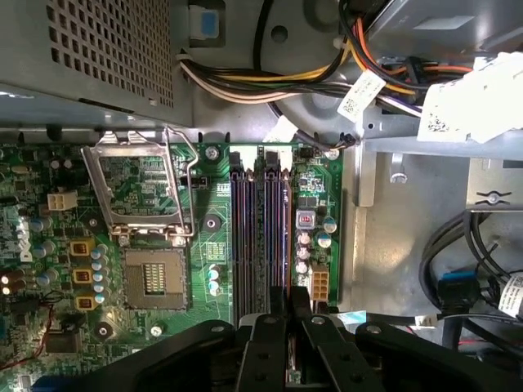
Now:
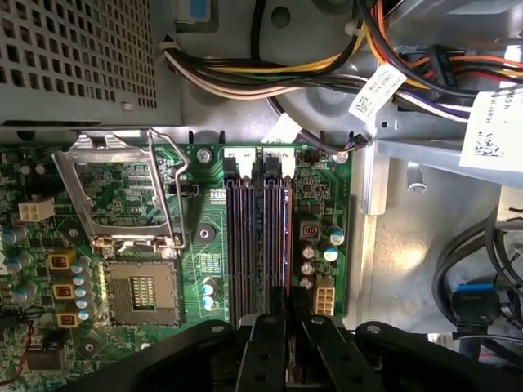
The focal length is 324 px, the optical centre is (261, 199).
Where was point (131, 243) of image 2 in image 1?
[146, 231]
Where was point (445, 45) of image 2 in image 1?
[419, 57]
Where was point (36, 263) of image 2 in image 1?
[58, 251]
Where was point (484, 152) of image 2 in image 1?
[434, 129]
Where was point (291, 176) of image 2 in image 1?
[288, 170]
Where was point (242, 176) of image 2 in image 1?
[245, 169]
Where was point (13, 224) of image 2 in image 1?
[40, 214]
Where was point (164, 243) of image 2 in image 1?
[175, 232]
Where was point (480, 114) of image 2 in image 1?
[431, 101]
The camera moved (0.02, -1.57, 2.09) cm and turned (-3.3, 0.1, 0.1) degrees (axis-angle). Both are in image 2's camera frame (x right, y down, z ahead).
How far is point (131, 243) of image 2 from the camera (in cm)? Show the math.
Match in image 1: (146, 231)
Lens distortion: small
Corrected for the turn = (146, 231) rotated by (3.3, -0.1, -0.1) degrees = (146, 212)
Parallax in y = 212 − 243 = -31 px
Pixels from centre = 212 − 199 = 13 px
Depth = (focal length × move down − pixels from centre × move ahead) / parallax = (324 × (-1.57) − 13 × 2.09) / (-31) = (-508.68 − 27.17) / (-31) = -535.85 / (-31) = 17.3 cm
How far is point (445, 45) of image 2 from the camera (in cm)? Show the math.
Match in image 1: (419, 57)
Lens distortion: small
Corrected for the turn = (419, 57) rotated by (3.3, -0.1, -0.1) degrees = (422, 34)
Parallax in x = 422 − 445 = -23 px
Pixels from centre = 422 − 261 = 161 px
Depth = (focal length × move right − pixels from centre × move ahead) / parallax = (324 × 0.02 − 161 × 2.09) / (-23) = (6.48 − 336.49) / (-23) = -330.01 / (-23) = 14.3 cm
